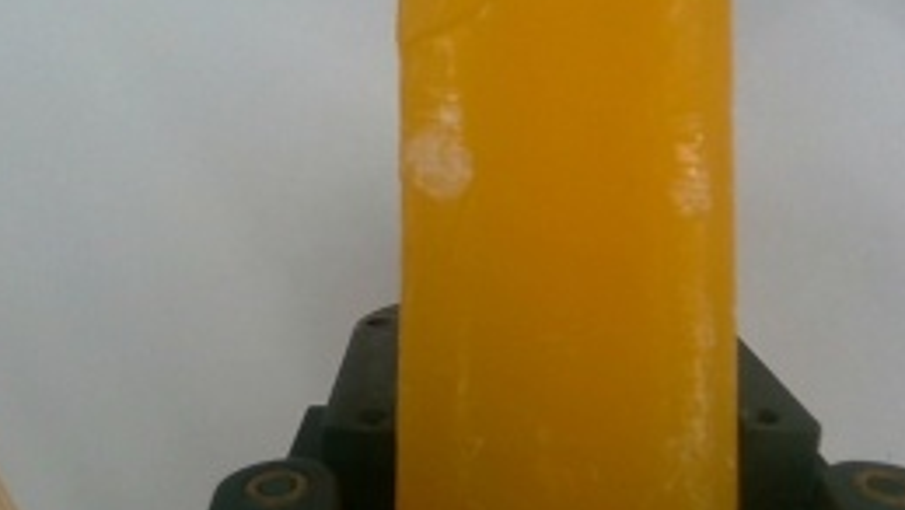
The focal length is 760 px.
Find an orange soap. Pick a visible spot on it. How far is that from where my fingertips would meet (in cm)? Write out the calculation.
Where the fingertips would meet: pixel (530, 365), depth ≈ 11.2 cm
Orange soap: pixel (567, 144), depth ≈ 6.9 cm
Forward = object depth - fingertip depth = 6.9 - 11.2 = -4.3 cm
Right of the fingertips ≈ 0.0 cm
Down from the fingertips ≈ -2.2 cm
Straight-line distance = √(forward² + right² + down²) = √((-4.3)² + 0.0² + (-2.2)²) = 4.8 cm
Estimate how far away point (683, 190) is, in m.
0.07
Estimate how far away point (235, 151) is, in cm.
19.7
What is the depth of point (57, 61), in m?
0.20
